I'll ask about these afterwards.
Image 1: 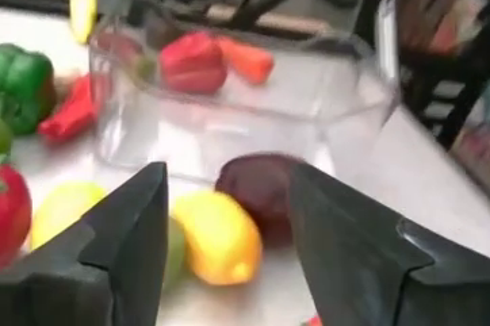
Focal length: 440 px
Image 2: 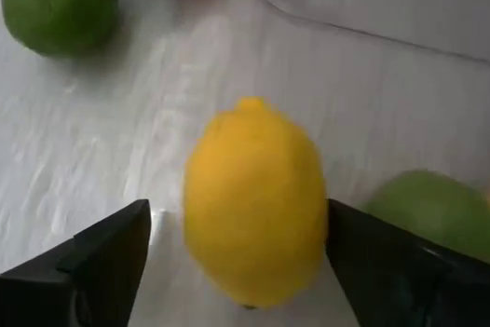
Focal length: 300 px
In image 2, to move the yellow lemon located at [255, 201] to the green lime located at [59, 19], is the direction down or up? up
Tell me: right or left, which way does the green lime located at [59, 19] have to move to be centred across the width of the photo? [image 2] right
